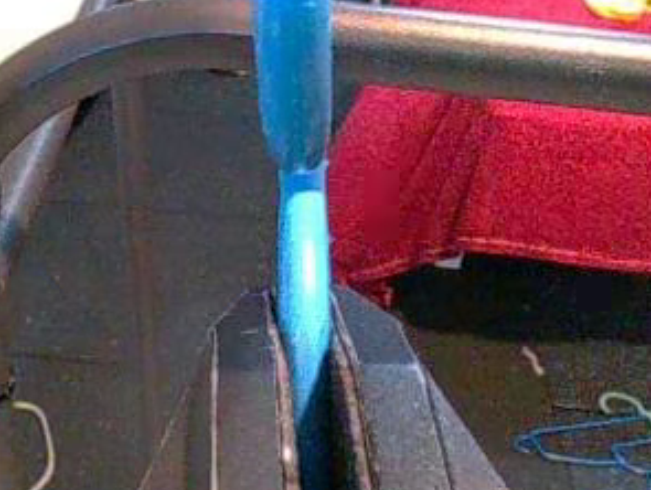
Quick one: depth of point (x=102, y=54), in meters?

About 0.188m

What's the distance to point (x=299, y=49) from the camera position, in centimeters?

About 8.3cm

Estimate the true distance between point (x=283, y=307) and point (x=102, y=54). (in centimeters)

About 11.7cm

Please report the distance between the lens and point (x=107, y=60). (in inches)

About 7.4in

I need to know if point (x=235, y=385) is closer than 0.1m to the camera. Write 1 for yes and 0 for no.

1

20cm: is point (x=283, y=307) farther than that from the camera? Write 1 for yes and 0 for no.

0

